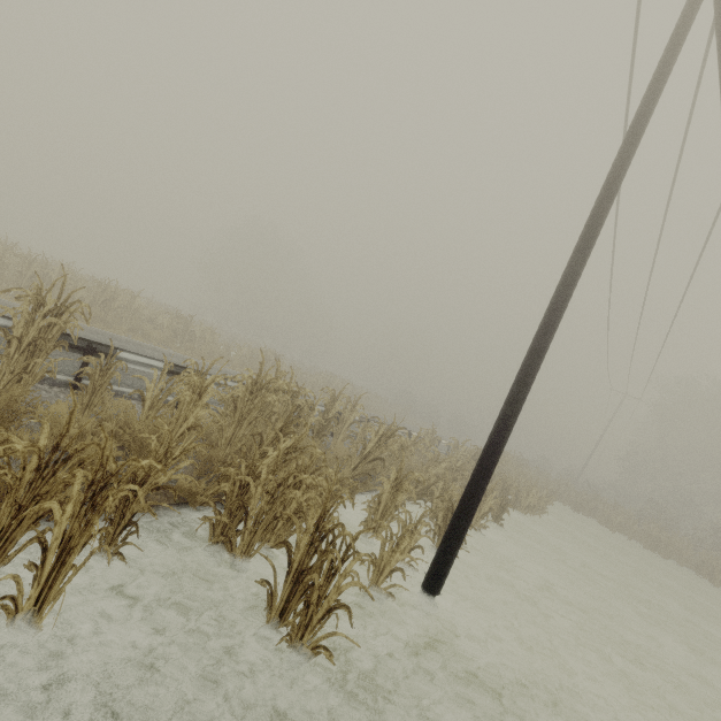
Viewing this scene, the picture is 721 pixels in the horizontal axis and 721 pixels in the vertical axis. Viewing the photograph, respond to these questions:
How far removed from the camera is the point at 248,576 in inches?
183

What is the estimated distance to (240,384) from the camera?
630 cm

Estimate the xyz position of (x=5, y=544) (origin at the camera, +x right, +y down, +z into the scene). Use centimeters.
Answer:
(-285, 148, 293)

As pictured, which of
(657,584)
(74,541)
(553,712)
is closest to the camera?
(74,541)

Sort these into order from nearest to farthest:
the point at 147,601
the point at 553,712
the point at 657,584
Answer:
the point at 147,601
the point at 553,712
the point at 657,584

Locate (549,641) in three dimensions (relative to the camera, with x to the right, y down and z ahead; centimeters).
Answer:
(348, 519, 679)

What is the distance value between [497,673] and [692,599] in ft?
61.9

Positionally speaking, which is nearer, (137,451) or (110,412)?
(137,451)

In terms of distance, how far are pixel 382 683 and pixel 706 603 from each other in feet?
73.1

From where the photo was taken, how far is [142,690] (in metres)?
2.80

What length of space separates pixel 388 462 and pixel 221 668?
24.4 feet

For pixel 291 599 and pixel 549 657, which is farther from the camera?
pixel 549 657

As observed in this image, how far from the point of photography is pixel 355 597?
530 cm

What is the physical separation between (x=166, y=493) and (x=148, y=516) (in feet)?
1.39

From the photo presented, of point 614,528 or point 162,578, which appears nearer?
point 162,578

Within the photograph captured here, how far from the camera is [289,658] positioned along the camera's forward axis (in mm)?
3480

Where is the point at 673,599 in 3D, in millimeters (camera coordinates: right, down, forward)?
(12766, 9775, 15051)

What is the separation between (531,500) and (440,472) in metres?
7.00

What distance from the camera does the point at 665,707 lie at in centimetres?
630

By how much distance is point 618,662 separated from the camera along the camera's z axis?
7240 mm
